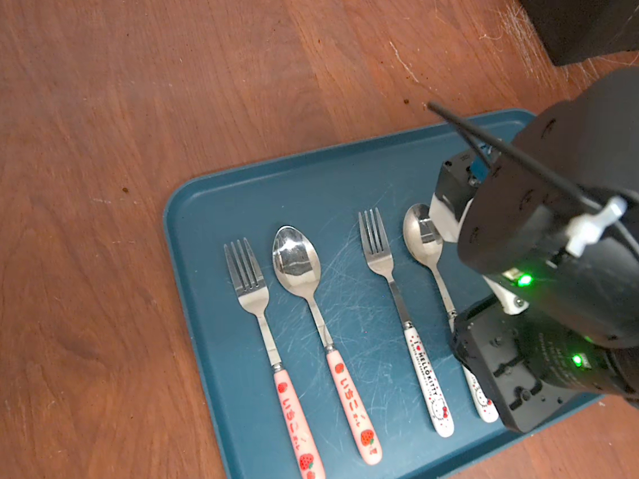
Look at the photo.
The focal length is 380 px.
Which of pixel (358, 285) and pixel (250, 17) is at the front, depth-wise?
pixel (358, 285)
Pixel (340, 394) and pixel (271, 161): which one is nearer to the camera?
pixel (340, 394)
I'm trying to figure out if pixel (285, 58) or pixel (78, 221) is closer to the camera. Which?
pixel (78, 221)
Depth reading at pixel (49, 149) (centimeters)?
33.8 cm
